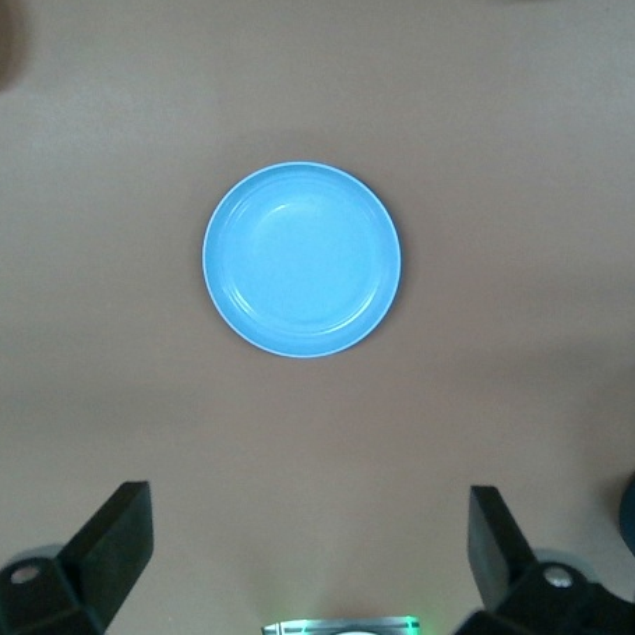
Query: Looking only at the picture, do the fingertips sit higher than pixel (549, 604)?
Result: Yes.
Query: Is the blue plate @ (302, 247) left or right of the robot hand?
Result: Hmm, left.
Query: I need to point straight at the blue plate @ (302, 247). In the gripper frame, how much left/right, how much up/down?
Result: The gripper should go 3.5 centimeters left and 7.0 centimeters up.
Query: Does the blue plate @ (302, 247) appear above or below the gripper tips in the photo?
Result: The blue plate @ (302, 247) appears above the gripper tips in the photo.
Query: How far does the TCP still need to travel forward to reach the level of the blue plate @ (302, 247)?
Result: Roughly 39.9 centimeters.
